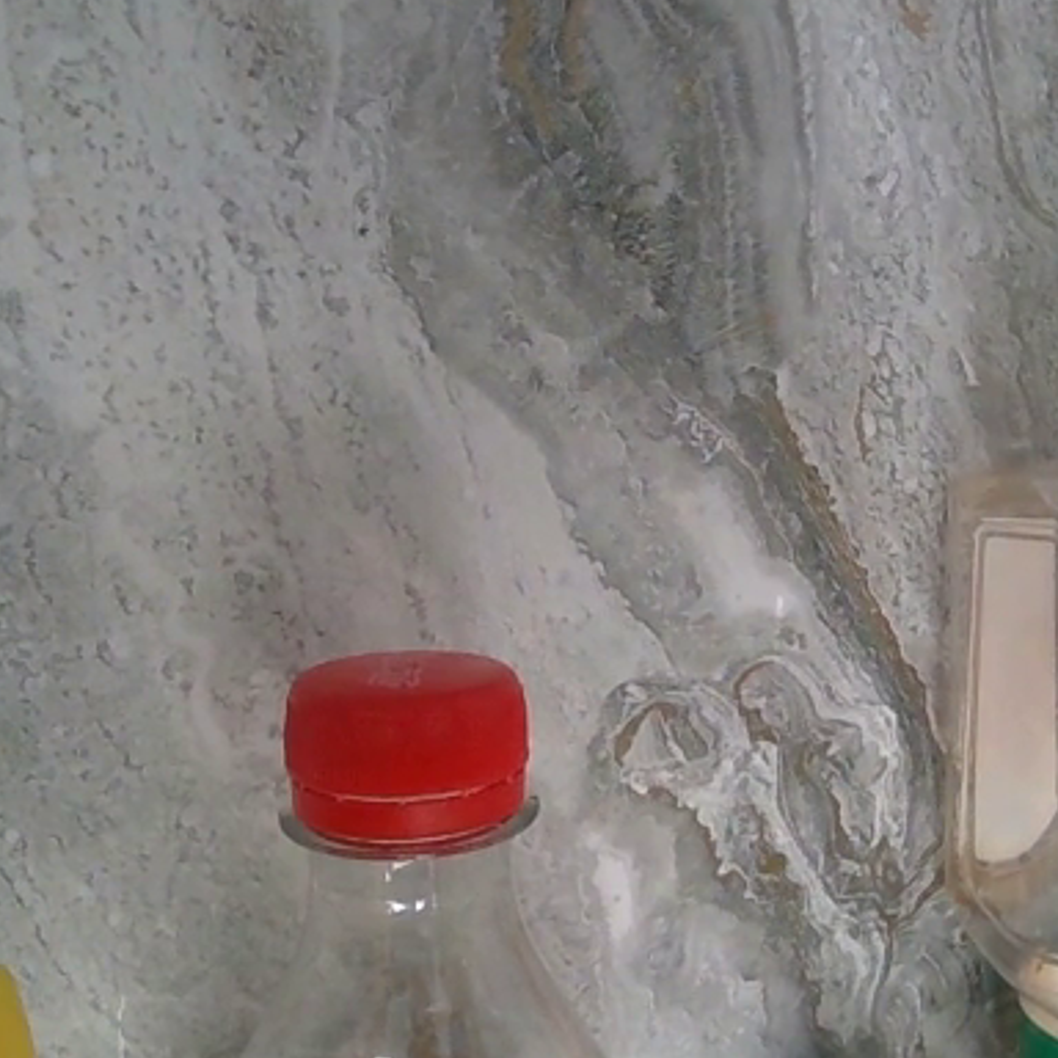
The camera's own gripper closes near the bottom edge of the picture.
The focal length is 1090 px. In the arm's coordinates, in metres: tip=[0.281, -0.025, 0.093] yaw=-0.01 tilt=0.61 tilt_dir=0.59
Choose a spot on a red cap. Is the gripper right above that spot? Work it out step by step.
Red cap: pixel (403, 742)
Spot straight below the gripper: (370, 872)
Offset right in the image ≈ 0.002 m
Offset up in the image ≈ 0.017 m
Image right, in the arm's axes = (cos(yaw), sin(yaw)) = (cos(-0.01), sin(-0.01)) = (1.000, -0.010)
Image up, in the arm's axes = (-sin(yaw), cos(yaw)) = (0.010, 1.000)
Move = offset right × image right + offset up × image up = 0.002 × (1.000, -0.010) + 0.017 × (0.010, 1.000) = (0.002, 0.017) m
Target = tip + move = (0.281, -0.025) + (0.002, 0.017) = (0.283, -0.008) m
Length of the move = √(0.002² + 0.017²) = 0.017 m
Lined up (within 0.02 m)? 0.017 < 0.02, so yes
